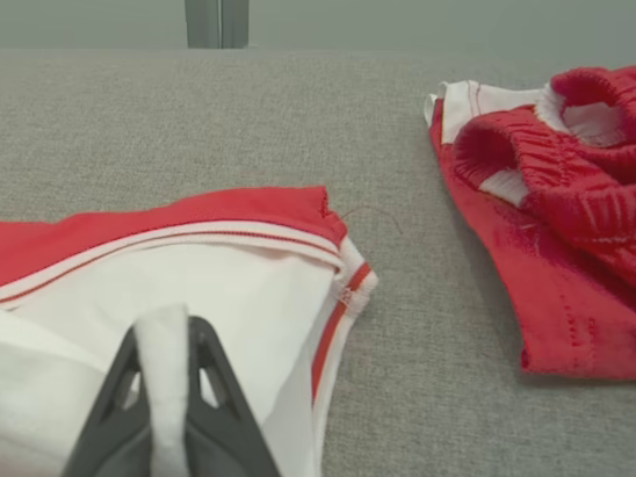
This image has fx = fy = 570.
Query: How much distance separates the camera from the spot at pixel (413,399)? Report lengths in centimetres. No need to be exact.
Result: 17cm.
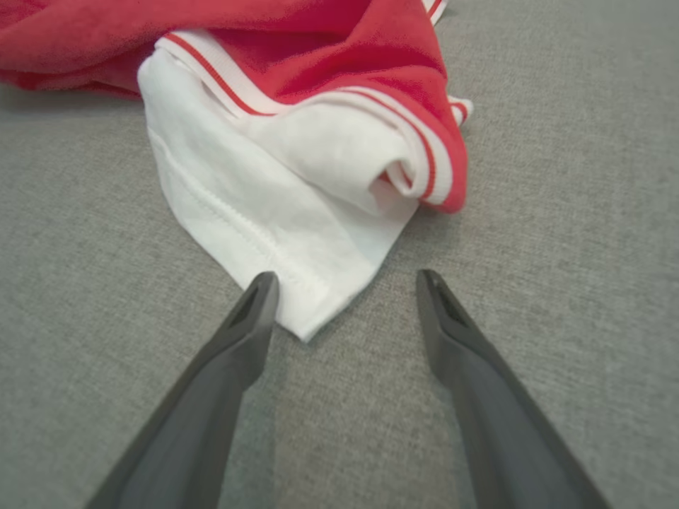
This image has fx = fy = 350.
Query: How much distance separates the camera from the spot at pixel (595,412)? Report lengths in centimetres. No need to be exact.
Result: 8cm.
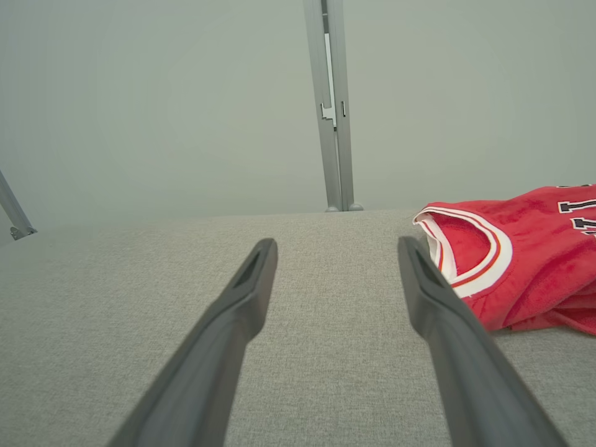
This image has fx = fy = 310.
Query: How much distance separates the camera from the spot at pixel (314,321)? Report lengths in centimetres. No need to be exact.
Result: 27cm.
